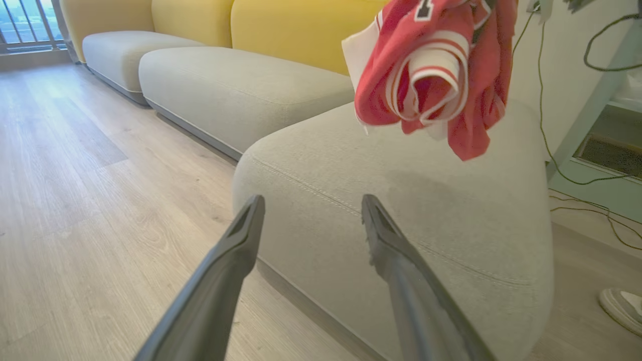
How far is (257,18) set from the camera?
141.7 cm

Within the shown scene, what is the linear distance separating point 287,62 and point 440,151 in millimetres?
941

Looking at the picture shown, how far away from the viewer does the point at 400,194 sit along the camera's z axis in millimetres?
358

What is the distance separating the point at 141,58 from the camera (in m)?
1.321

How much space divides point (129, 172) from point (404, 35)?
1.107m

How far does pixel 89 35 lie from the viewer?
1.810 meters

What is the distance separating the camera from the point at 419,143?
477 mm

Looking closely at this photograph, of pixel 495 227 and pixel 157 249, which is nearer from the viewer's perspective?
pixel 495 227

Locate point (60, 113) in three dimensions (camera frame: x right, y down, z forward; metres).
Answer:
(-1.486, -0.341, 1.336)

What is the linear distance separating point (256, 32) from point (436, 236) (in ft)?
5.116

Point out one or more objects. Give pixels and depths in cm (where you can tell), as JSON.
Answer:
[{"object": "white shoe", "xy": [622, 306]}, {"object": "grey seat", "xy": [401, 200], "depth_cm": 35.0}]

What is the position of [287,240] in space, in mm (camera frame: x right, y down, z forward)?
(-56, 121, 435)

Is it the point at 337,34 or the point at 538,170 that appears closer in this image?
the point at 538,170

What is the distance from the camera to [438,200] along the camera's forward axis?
0.346 meters

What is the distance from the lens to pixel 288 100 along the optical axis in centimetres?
75.0

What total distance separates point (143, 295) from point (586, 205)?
64.41 inches

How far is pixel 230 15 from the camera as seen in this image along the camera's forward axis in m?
1.566

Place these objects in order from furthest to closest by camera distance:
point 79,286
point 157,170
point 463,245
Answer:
1. point 157,170
2. point 79,286
3. point 463,245
